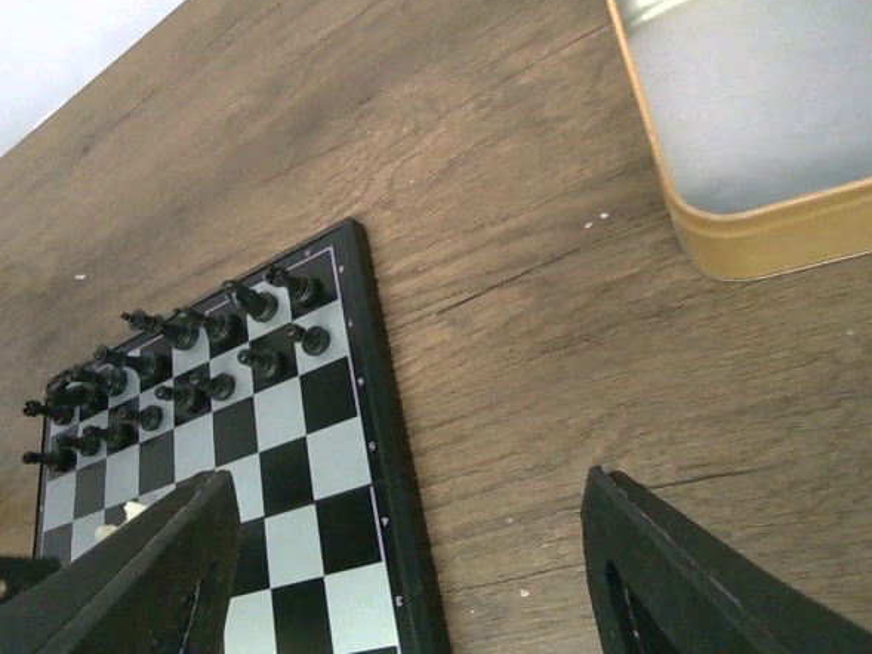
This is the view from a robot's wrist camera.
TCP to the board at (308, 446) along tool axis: 0.155 m
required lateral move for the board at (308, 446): left
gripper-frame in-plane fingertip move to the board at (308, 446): 0.049 m left, 0.115 m down
